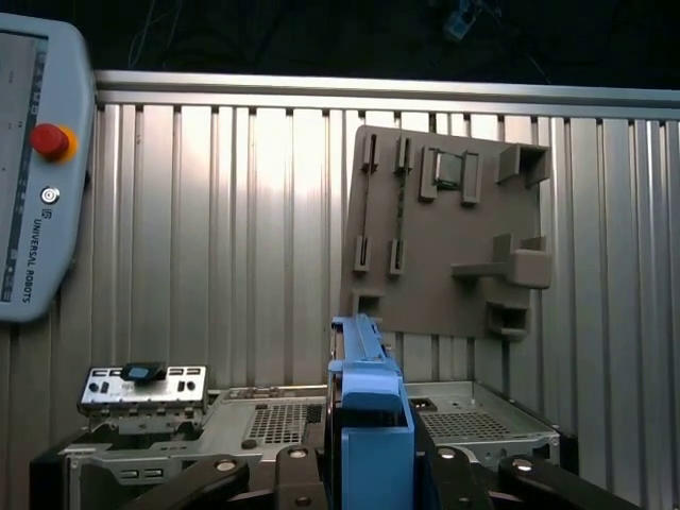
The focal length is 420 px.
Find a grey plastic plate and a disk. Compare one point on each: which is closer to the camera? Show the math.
Grey plastic plate: pixel (446, 243), depth ~ 45.8 cm
Disk: pixel (367, 388), depth ~ 12.3 cm
Depths: 12.3 < 45.8
Answer: disk
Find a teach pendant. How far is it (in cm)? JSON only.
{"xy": [33, 171], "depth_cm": 40.0}
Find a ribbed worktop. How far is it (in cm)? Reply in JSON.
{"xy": [243, 211], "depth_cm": 45.0}
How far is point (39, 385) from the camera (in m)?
0.426
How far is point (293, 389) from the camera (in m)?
0.432
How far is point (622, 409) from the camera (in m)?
0.474
